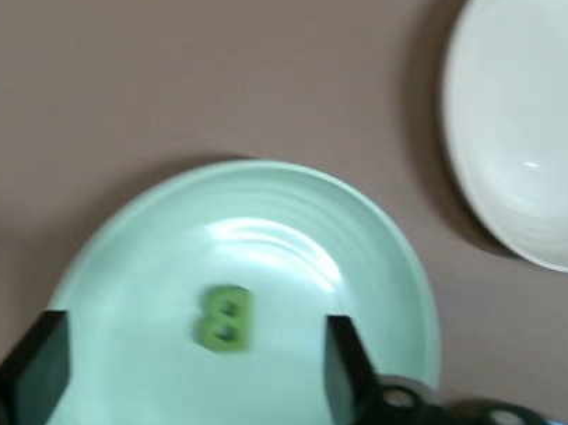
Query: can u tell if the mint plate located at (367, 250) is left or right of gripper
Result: right
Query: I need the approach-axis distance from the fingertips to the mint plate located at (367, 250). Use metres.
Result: 0.118
